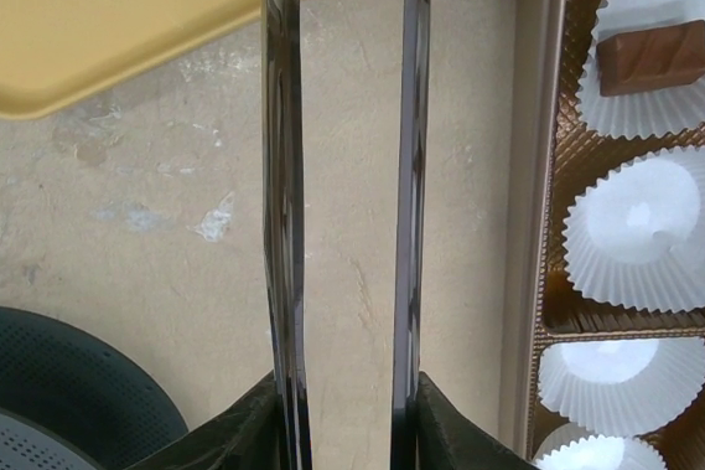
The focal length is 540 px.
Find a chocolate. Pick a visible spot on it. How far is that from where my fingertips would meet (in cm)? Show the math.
Where the fingertips would meet: at (352, 377), depth ≈ 14.8 cm
Chocolate: at (651, 60), depth ≈ 19.1 cm
Forward = object depth − fingertip depth = 19.1 − 14.8 = 4.3 cm
Right of the fingertips ≈ 10.6 cm
Down from the fingertips ≈ -10.7 cm
Distance = √(forward² + right² + down²) = √(4.3² + 10.6² + (-10.7)²) = 15.7 cm
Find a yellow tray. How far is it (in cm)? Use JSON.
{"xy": [22, 50], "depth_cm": 20.6}
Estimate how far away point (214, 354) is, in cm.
30.0
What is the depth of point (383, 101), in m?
0.23
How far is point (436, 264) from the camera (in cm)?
26.4
